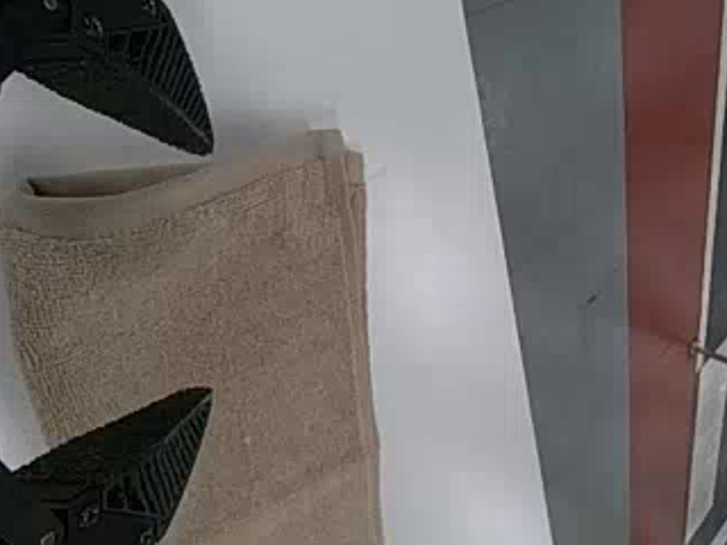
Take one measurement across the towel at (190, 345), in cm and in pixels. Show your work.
Physical size ~ 16.8 cm
Opposite edges: (18, 354), (368, 337)
Size in the image = sqrt((368 - 18)**2 + (354 - 337)**2) = 350 px
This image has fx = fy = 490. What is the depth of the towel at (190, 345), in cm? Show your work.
Distance from the camera = focal length * physical size / size in the image = 490 * 16.8 / 350 = 23.5 cm
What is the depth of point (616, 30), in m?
1.746
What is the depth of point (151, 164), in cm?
21.2
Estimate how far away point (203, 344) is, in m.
0.243
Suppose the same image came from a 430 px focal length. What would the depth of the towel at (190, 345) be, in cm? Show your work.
Distance from the camera = focal length * physical size / size in the image = 430 * 16.8 / 350 = 20.6 cm
